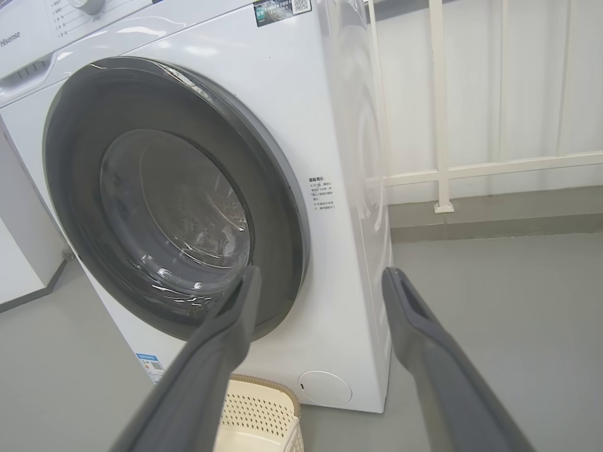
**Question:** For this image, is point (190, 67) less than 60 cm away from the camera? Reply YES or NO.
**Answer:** YES.

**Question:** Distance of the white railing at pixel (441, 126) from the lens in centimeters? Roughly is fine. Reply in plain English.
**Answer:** The distance from the camera to the white railing at pixel (441, 126) is 118 cm.

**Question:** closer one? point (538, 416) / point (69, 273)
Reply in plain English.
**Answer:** Looking at point (538, 416) and point (69, 273), the camera sits closer to point (538, 416).

